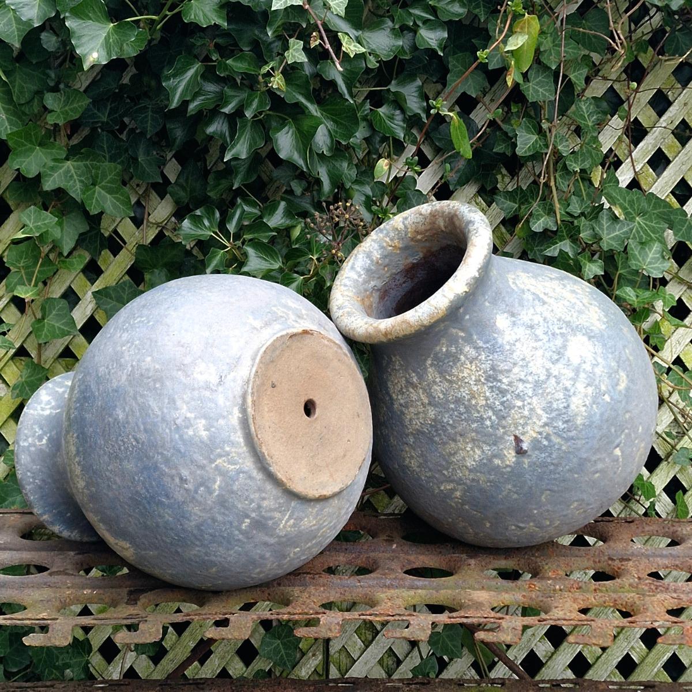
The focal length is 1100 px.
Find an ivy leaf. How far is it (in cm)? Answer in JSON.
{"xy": [639, 212], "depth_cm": 113.0}
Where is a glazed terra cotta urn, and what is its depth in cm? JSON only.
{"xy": [203, 435], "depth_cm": 81.7}
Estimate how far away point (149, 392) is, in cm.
82.6
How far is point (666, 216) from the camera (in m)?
1.140
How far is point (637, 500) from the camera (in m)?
1.199
